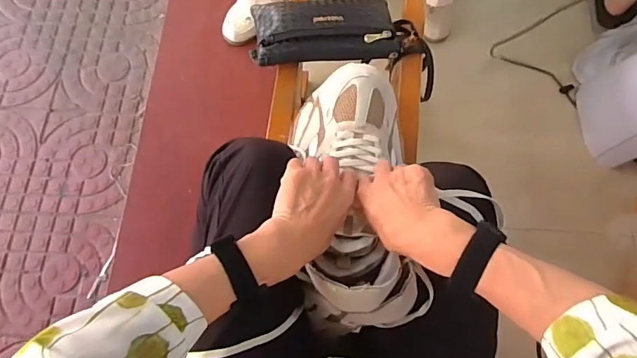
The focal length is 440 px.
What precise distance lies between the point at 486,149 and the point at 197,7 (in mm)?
769

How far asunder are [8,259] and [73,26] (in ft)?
1.93

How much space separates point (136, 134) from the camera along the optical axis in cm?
100.5

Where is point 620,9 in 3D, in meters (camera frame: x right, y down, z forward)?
(0.742, -0.417, 1.084)

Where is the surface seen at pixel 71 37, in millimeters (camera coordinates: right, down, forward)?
(-619, -355, 1106)

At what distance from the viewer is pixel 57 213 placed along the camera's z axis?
0.95 meters

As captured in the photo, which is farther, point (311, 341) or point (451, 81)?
point (451, 81)

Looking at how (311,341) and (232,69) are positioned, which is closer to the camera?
(311,341)

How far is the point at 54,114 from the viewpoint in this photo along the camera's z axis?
1.03 meters

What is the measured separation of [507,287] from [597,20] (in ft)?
3.57

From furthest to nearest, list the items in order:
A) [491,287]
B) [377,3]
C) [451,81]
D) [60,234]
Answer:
[451,81] > [60,234] > [377,3] > [491,287]

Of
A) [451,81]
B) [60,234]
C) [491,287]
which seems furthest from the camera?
[451,81]

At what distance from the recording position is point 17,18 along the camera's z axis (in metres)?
1.11

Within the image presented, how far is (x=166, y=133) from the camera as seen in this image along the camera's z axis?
0.94 meters

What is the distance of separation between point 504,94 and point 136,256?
0.90 meters

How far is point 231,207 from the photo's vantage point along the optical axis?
484 millimetres

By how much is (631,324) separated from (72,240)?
3.189 feet

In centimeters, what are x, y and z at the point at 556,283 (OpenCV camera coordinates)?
(18.3, 8.0, 33.9)

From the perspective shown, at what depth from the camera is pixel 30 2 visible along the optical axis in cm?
112.8

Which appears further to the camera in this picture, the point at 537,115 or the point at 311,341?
the point at 537,115

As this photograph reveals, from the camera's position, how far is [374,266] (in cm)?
53.0

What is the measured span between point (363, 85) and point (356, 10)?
186 mm

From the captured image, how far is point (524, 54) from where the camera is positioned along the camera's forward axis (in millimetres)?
1053
